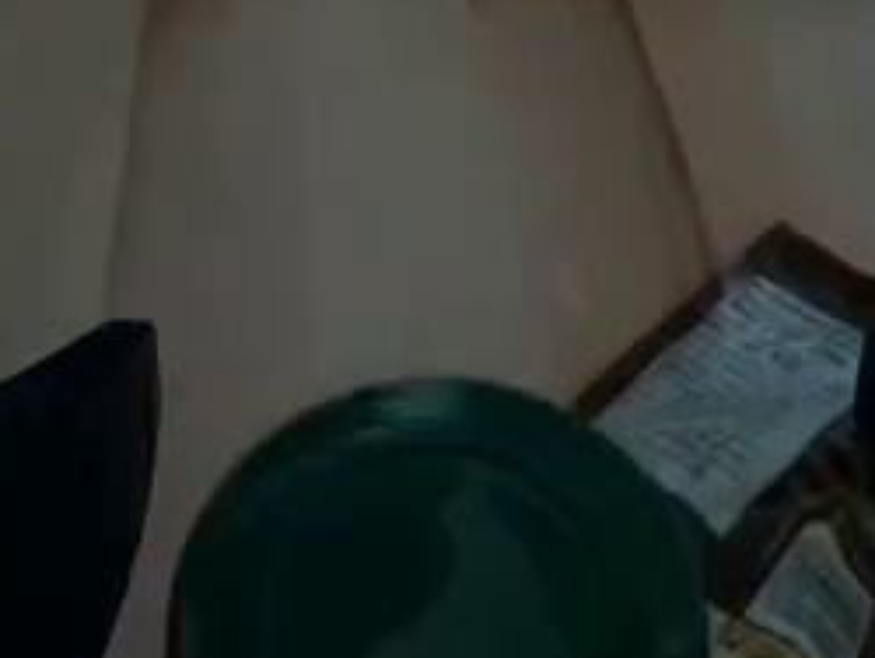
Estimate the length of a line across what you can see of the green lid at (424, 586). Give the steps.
Real size ≈ 4.4 cm
Opposite edges: (176, 586), (698, 586)
Size in the image = 698 - 176 = 522 px
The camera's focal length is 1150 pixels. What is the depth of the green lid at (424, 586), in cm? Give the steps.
Depth = focal length * real size / size in the image = 1150 * 4.4 / 522 = 9.7 cm
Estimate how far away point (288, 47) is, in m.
0.316
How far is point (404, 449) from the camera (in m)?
0.105
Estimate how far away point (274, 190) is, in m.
0.278
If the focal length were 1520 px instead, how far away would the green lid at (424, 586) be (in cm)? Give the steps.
Depth = focal length * real size / size in the image = 1520 * 4.4 / 522 = 12.8 cm
